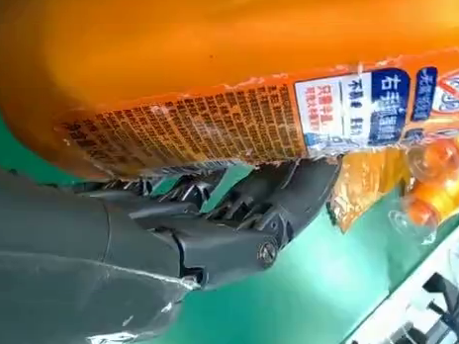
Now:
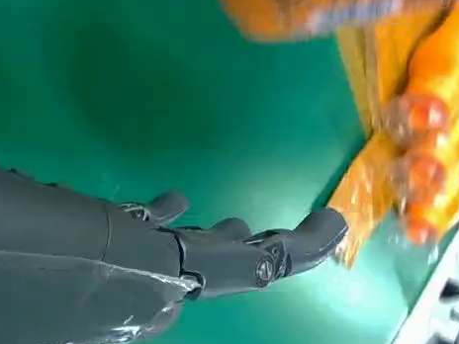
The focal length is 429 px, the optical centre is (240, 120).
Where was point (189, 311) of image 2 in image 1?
hidden
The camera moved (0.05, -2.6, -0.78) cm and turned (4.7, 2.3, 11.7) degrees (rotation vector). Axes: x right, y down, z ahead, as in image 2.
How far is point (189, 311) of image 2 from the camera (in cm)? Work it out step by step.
In image 1: hidden, so can't triangulate
Depth ≈ 31.6 cm
